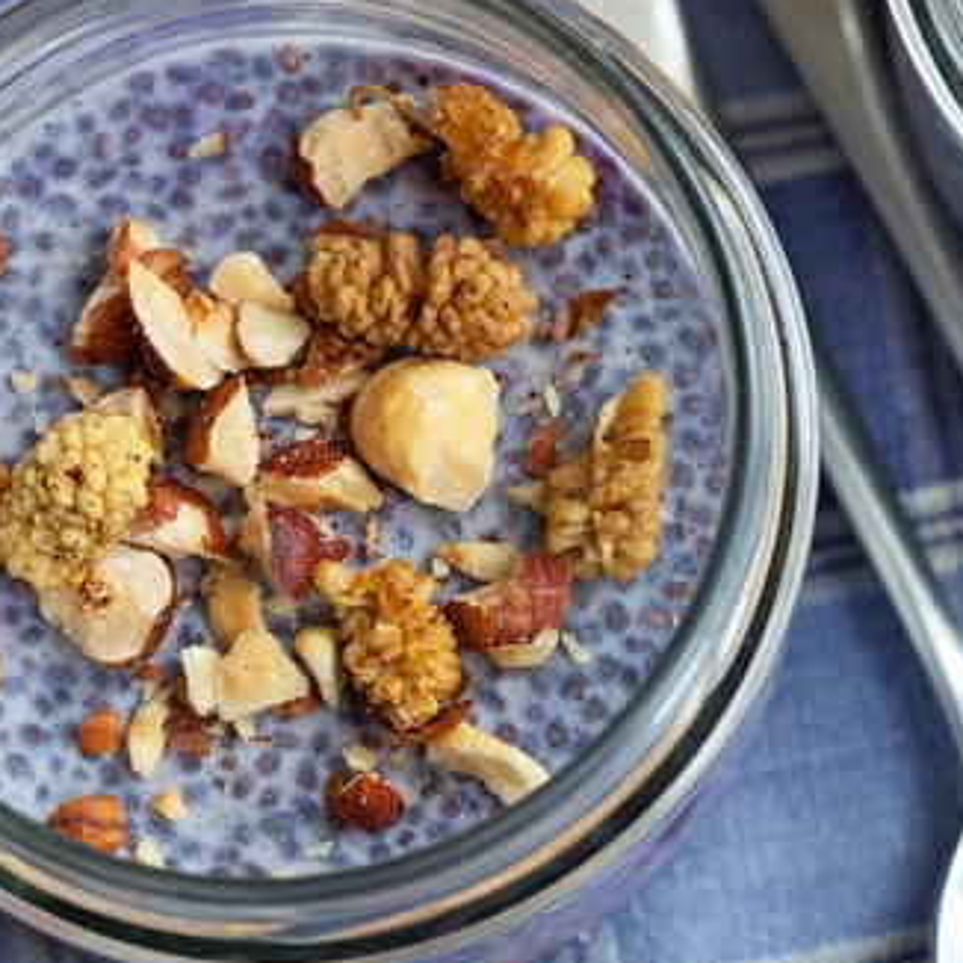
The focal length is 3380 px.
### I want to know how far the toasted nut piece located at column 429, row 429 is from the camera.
~12.7 in

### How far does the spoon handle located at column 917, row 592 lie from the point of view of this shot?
~14.6 in

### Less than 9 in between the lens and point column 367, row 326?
no

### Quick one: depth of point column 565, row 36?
~13.1 in

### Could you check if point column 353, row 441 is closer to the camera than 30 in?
yes

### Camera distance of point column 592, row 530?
~12.8 in

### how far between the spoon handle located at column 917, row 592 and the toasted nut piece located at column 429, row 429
~2.8 in

